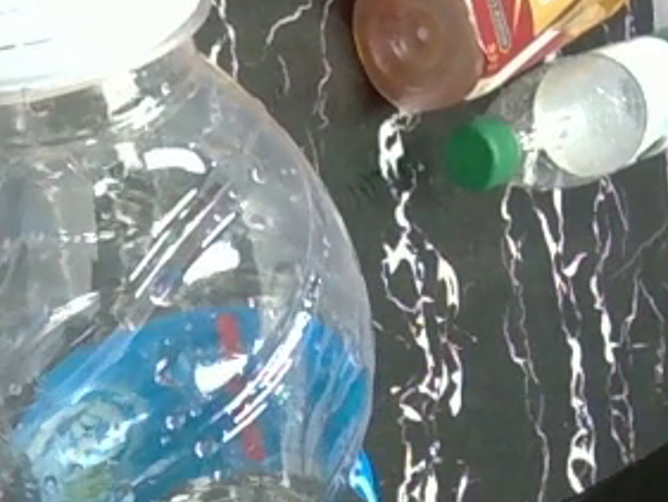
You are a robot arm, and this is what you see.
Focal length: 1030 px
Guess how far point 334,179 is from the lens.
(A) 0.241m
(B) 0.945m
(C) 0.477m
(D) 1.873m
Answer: C
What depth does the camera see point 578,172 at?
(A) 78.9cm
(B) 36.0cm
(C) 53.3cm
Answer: C
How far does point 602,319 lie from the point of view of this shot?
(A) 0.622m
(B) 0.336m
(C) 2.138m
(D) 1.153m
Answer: A
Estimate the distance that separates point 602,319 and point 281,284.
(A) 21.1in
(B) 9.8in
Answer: A
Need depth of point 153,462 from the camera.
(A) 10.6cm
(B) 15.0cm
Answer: A
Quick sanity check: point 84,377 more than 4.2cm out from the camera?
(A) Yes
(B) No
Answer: A
